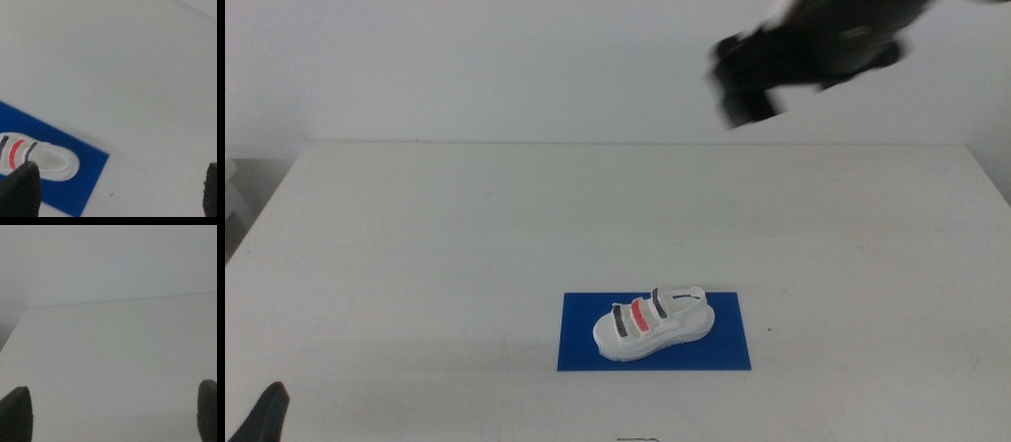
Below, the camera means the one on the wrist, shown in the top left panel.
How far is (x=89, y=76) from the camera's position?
0.44 metres

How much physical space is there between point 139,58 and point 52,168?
0.750 feet

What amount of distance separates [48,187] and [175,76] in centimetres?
27.6

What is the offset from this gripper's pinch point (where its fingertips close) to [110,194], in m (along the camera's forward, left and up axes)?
(0.293, 0.004, -0.098)

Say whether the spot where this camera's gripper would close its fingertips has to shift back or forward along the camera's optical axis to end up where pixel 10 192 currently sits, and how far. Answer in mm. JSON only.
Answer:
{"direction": "back", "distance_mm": 31}

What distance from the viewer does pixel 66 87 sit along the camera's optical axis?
432mm

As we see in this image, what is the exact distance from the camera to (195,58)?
19.20 inches

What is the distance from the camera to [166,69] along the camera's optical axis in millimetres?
474

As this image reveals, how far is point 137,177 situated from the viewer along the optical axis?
423 millimetres

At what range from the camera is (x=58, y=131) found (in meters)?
0.42

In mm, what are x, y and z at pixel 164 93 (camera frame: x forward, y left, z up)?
(464, -96, 26)

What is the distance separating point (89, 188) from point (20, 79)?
0.20m

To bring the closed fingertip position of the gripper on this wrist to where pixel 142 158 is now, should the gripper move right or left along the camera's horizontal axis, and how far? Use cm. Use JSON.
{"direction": "right", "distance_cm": 4.7}

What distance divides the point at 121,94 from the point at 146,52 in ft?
0.28

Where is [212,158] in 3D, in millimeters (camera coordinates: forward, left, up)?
(447, -170, -81)

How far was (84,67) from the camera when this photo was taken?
44.1cm

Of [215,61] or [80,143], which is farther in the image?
[215,61]

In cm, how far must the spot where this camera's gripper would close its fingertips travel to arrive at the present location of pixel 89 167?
30.4

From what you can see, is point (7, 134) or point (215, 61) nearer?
point (7, 134)

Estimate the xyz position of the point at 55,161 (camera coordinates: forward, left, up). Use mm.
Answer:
(388, 75, -76)

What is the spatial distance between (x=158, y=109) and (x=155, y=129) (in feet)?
0.11

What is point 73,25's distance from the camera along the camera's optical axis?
1.464ft

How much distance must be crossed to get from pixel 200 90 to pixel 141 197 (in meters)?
0.21

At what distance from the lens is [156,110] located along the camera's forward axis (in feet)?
1.49
